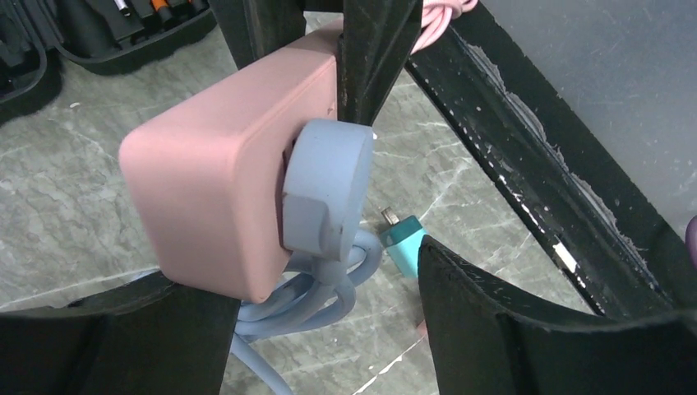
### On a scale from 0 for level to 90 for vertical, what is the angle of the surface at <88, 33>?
9 deg

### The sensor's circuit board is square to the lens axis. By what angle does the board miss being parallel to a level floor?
15 deg

